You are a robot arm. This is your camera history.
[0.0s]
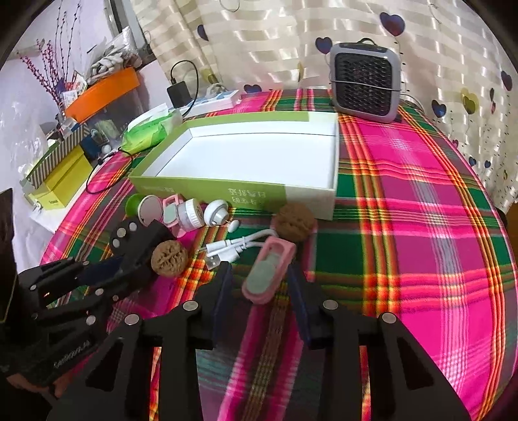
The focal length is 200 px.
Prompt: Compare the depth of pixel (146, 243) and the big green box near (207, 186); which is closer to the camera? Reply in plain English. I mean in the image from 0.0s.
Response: Of pixel (146, 243) and the big green box near (207, 186), nearest the camera position is pixel (146, 243).

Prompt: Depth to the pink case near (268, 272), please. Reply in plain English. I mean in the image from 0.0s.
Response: The pink case near (268, 272) sits 11.5 centimeters from the camera.

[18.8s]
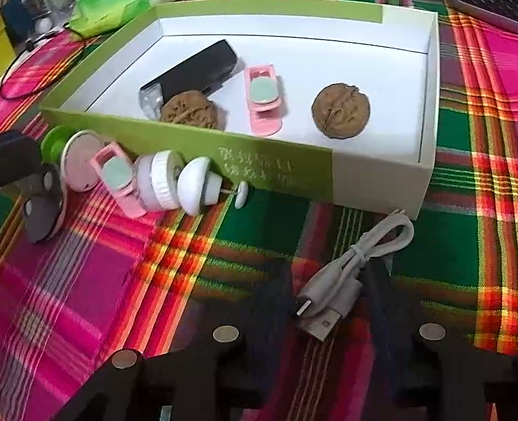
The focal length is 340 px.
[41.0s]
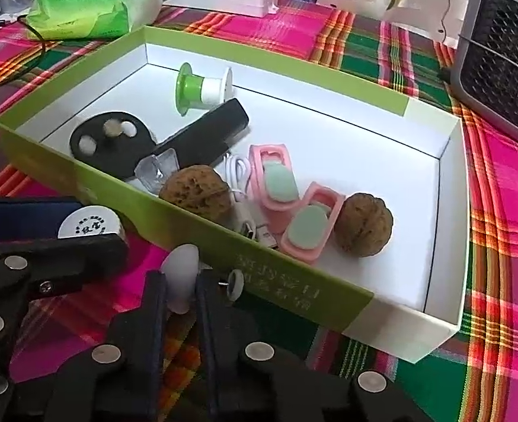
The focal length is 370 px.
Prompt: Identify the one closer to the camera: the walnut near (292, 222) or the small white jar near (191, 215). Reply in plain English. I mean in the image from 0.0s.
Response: Of the walnut near (292, 222) and the small white jar near (191, 215), the shallower in depth is the walnut.

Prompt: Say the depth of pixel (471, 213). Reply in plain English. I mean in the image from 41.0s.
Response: Pixel (471, 213) has a depth from the camera of 20.3 centimeters.

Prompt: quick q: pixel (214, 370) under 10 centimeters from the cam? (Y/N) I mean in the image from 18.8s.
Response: Y

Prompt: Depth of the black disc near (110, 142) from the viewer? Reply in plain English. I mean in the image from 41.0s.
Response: The camera depth at the black disc near (110, 142) is 17.7 centimeters.

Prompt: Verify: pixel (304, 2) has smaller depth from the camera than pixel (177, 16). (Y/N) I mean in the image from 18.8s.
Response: Y

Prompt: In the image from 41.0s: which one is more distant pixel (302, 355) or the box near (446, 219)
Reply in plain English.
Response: Of pixel (302, 355) and the box near (446, 219), the one sitting further away is the box near (446, 219).

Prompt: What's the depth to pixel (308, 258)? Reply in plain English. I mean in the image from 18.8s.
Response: Relative to the camera, pixel (308, 258) sits at a depth of 13.6 centimeters.

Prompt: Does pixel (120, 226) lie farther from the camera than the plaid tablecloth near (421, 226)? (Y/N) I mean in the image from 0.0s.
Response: Y

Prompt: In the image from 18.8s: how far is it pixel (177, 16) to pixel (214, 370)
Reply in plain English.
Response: As the crow flies, pixel (177, 16) to pixel (214, 370) is 28.7 centimeters.

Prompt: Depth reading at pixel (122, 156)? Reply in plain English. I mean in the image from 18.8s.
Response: Pixel (122, 156) has a depth from the camera of 16.4 centimeters.

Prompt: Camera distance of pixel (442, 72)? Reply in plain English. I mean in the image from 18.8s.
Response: The camera sees pixel (442, 72) at a depth of 19.2 centimeters.

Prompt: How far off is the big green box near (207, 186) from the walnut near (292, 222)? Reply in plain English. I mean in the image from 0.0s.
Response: Measured point to point, the walnut near (292, 222) and the big green box near (207, 186) are 8.5 centimeters apart.

